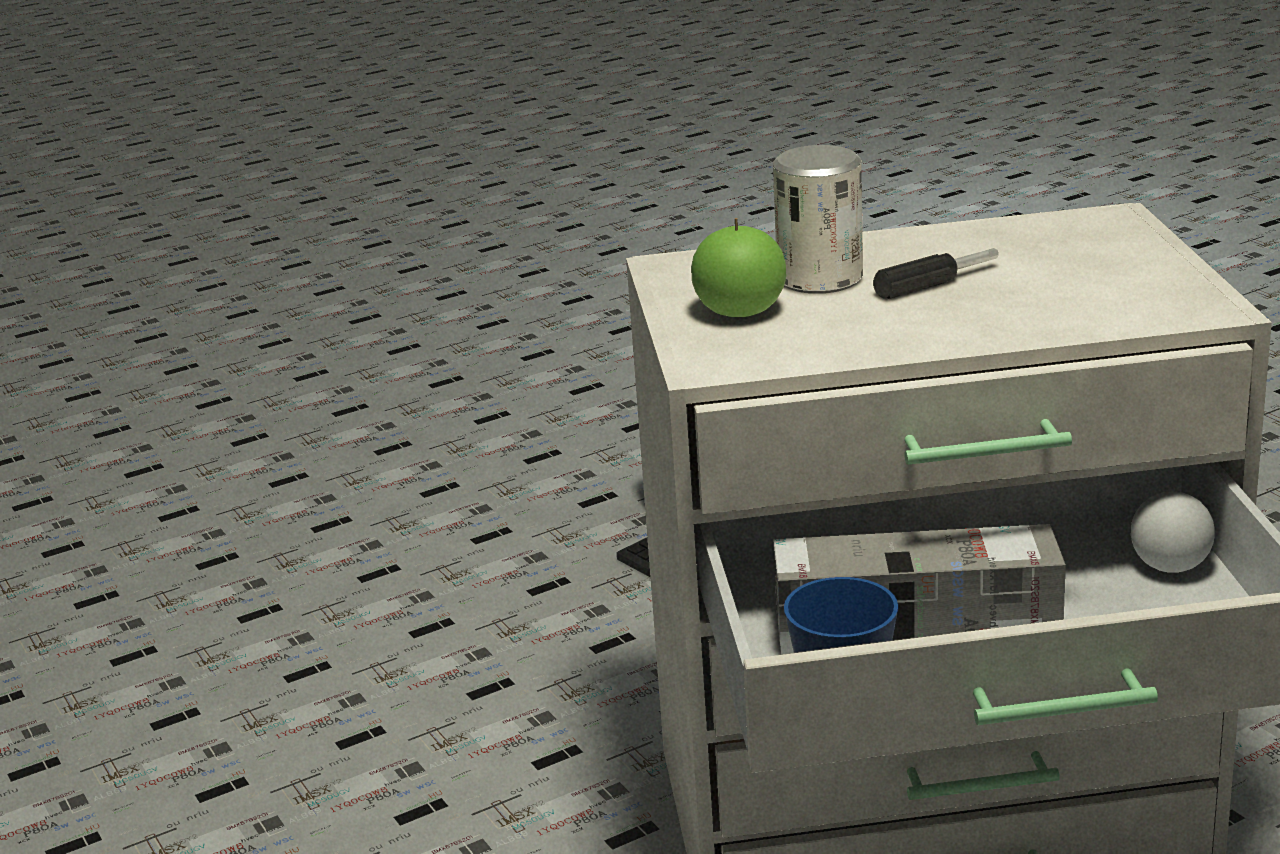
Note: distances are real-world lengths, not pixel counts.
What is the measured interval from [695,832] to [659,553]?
0.819ft

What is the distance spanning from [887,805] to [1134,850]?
240 mm

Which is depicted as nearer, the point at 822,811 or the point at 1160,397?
the point at 1160,397

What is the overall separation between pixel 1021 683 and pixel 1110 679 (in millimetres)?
66

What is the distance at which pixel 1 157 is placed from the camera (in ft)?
13.15

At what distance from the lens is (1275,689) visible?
4.536 ft

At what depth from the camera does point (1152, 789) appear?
1.67 m

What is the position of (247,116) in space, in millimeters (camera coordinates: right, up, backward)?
(-864, 684, -4161)

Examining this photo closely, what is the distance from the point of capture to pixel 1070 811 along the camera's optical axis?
5.450 feet

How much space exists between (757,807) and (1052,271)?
20.61 inches

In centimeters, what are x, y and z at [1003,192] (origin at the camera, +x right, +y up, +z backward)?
(65.2, 42.1, -339.1)

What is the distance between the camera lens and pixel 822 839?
1.64 meters

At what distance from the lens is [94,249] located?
344.8cm

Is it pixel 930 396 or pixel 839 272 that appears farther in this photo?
pixel 839 272

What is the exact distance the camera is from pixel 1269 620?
53.35 inches

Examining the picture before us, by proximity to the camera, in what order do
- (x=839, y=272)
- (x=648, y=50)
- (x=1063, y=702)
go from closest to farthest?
(x=1063, y=702) < (x=839, y=272) < (x=648, y=50)

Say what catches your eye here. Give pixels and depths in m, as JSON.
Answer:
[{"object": "box", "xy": [937, 576], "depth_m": 1.457}, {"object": "can", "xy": [819, 217], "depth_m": 1.570}]

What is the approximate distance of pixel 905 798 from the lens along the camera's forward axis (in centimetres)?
163.3
